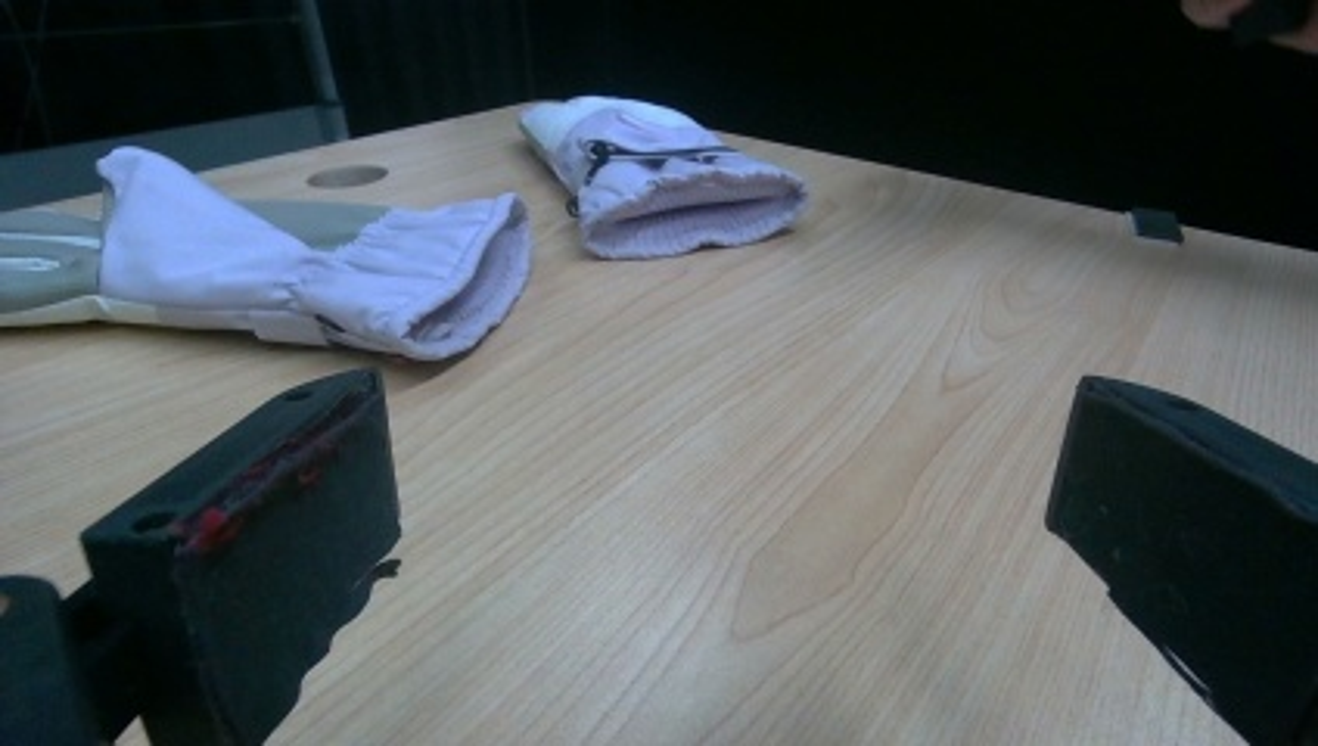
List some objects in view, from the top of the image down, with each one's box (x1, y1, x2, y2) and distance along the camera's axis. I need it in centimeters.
white glove: [519, 96, 808, 258]; 32.1 cm
white glove: [0, 149, 532, 361]; 25.1 cm

